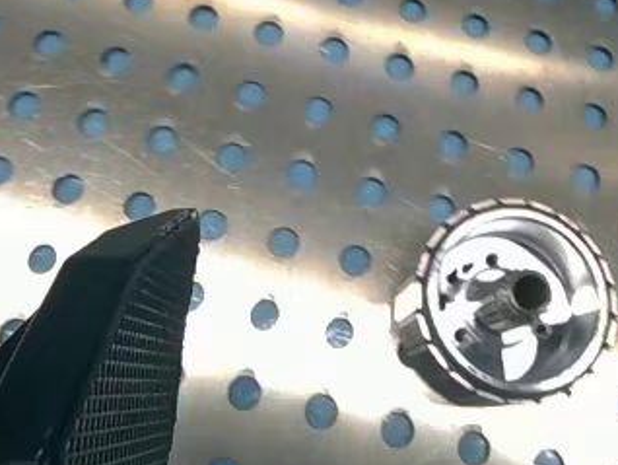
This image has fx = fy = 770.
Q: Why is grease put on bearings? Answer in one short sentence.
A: Grease reduces friction and wear between the moving parts.
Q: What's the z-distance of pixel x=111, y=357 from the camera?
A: Maybe 74 millimetres.
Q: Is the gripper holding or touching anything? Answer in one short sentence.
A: No, the part of the gripper in view isn't holding or touching anything.
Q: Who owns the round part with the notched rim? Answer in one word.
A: Unknown
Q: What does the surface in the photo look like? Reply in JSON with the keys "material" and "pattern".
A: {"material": "shiny metal", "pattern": "rows of round holes"}
